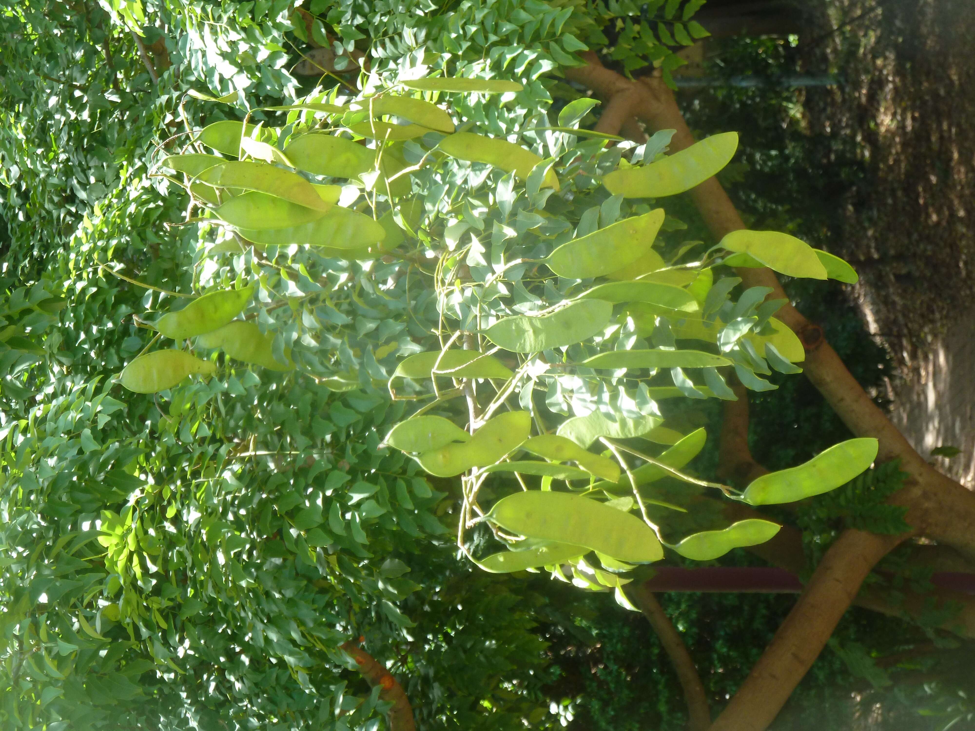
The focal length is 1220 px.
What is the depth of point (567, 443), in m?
0.917
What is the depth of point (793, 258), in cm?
90.2
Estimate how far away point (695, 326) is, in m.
0.999
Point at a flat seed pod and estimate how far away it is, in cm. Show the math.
Pixel: (578, 524)
Opposite edges: (494, 504), (662, 549)
Size in pixels = sqrt((662 - 494)^2 + (549 - 504)^2) = 174 px
Actual size ≈ 12.0 cm
Depth = focal length * actual size / size in pixels = 1220 * 12.0 / 174 = 84.1 cm
